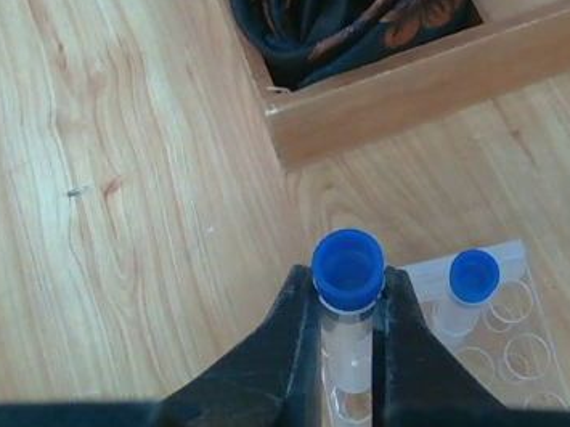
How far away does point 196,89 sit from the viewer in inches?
12.09

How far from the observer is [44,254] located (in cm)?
28.8

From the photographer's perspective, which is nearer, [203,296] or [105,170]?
[203,296]

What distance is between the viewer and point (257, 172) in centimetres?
28.8

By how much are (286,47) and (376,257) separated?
0.140 m

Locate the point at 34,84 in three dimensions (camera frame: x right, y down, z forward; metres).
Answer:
(-0.108, -0.057, 0.319)

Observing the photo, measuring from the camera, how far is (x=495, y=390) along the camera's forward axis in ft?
0.769

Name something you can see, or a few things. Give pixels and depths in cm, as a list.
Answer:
- blue-capped tube [350, 270]: 12.2 cm

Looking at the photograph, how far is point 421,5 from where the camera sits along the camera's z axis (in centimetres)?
22.3

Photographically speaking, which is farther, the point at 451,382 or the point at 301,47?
the point at 301,47

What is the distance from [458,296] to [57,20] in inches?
9.52

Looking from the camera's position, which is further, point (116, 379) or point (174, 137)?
point (174, 137)

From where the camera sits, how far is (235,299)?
0.270 metres

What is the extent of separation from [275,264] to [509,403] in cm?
10.2

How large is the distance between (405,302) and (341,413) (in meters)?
0.027

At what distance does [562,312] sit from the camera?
24.9 cm

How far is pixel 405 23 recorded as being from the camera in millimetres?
226

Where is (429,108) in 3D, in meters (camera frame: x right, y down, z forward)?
(0.059, -0.043, 0.275)
